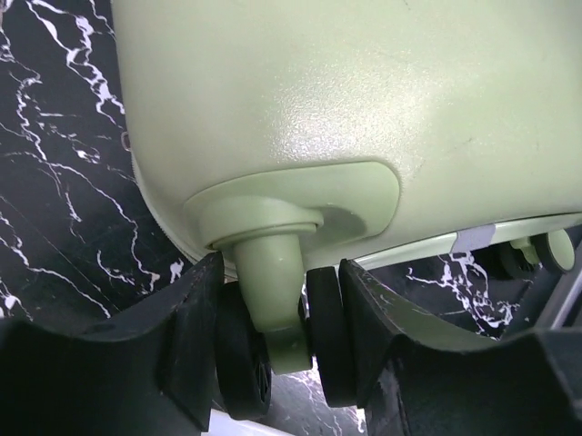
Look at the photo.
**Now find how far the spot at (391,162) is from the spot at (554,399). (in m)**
Around 0.098m, point to point.

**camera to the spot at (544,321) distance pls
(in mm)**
That's 390mm.

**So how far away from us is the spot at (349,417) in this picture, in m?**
About 0.063m from the camera.

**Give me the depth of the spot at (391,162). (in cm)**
About 12.2cm from the camera.

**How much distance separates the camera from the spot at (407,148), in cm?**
12.3cm or so.

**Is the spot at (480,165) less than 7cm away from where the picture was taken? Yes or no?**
No.

